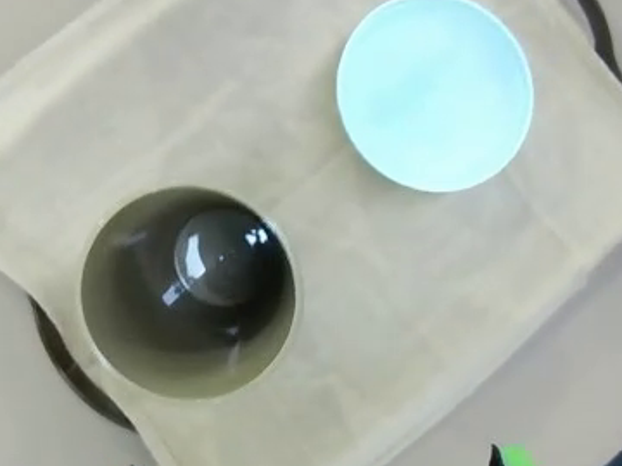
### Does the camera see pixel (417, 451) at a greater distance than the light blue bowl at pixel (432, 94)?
Yes.

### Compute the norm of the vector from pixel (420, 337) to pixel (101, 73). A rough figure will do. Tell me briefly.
Roughly 26 centimetres.

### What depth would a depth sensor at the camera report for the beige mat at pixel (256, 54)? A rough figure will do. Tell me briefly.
38 centimetres, roughly.

